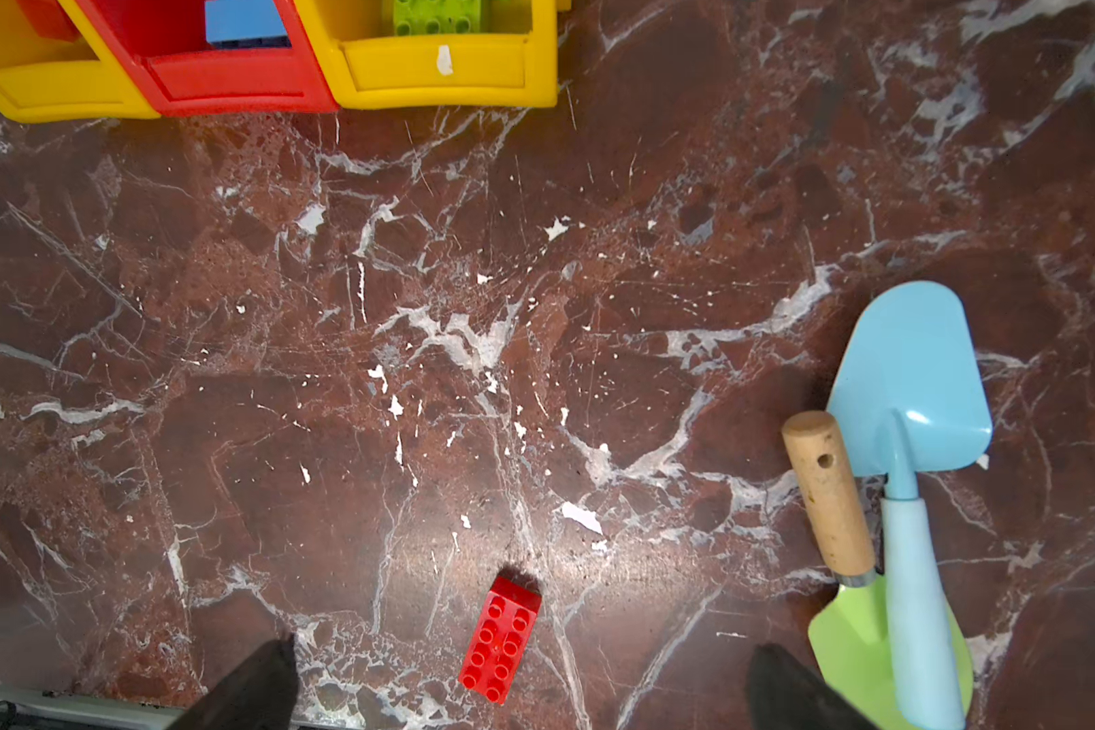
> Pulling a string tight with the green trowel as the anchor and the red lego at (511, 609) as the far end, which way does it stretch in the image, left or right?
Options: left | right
left
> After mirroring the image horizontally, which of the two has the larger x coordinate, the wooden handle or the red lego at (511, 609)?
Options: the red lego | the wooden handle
the red lego
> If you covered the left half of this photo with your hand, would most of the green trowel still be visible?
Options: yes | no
yes
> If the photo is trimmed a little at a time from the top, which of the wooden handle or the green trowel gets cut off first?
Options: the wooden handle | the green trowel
the wooden handle
